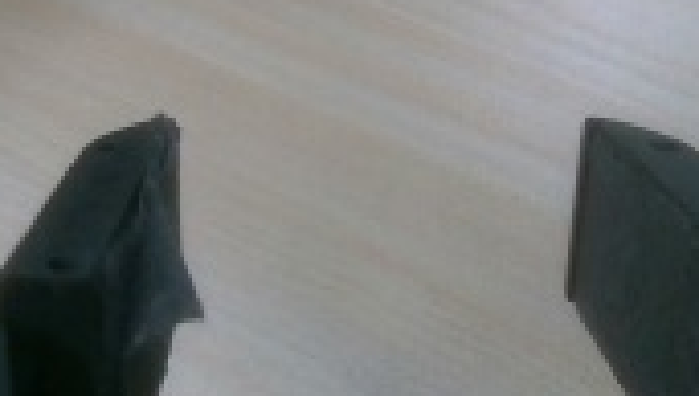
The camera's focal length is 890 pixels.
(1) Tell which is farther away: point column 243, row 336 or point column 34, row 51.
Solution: point column 34, row 51
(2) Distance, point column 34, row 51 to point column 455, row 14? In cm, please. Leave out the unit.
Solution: 9.2
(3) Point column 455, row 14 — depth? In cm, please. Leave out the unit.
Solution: 19.3
